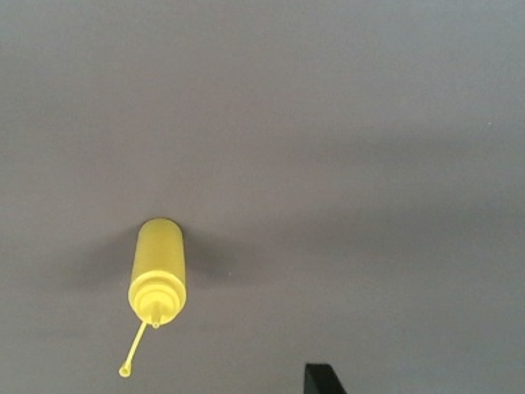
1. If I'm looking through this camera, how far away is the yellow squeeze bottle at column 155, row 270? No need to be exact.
about 43 cm
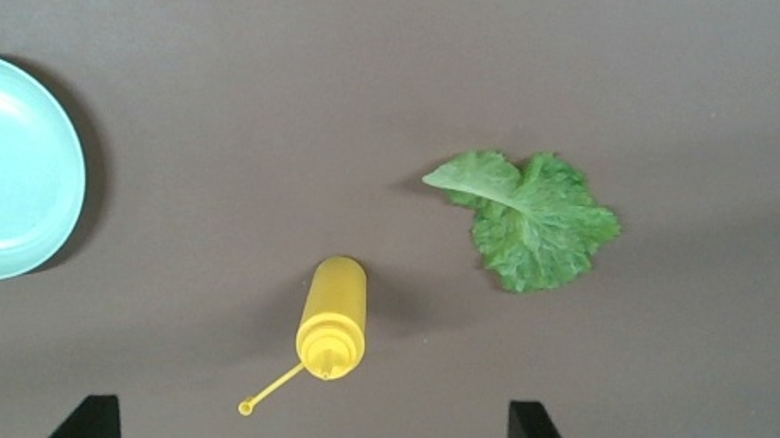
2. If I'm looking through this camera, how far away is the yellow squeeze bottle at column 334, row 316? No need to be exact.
about 45 cm
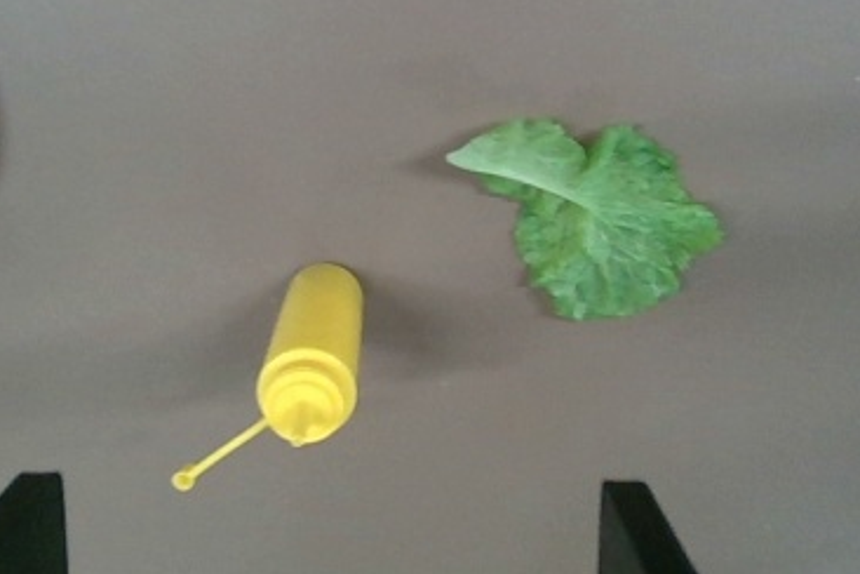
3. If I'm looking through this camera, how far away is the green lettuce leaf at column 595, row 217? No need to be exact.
about 54 cm
